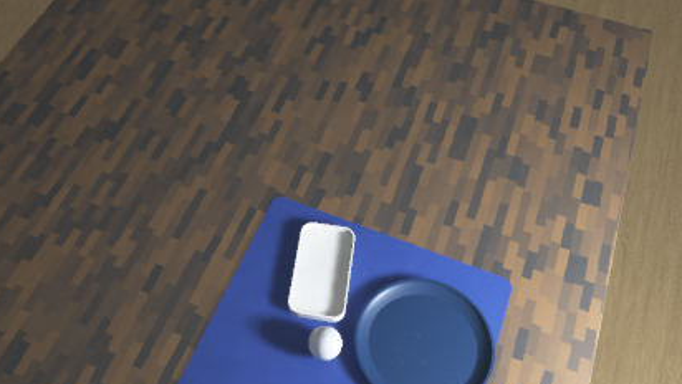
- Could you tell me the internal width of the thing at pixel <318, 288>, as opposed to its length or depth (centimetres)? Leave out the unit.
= 7
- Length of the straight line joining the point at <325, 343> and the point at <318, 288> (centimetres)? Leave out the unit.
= 9
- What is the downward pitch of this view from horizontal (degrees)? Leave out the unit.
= 57
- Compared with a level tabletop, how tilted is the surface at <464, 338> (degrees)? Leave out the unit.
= 0
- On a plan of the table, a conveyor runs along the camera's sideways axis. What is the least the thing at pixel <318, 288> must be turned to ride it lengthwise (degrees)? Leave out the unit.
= 83
